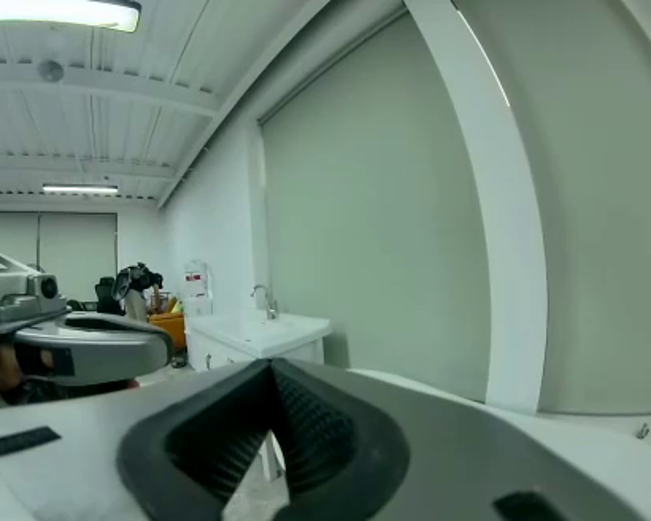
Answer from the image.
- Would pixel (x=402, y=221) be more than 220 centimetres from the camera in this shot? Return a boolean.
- false
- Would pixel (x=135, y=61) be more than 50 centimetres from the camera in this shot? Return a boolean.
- true
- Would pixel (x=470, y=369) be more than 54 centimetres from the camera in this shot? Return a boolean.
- true
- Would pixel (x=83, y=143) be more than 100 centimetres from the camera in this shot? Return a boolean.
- true
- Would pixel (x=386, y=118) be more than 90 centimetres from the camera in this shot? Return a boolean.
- true
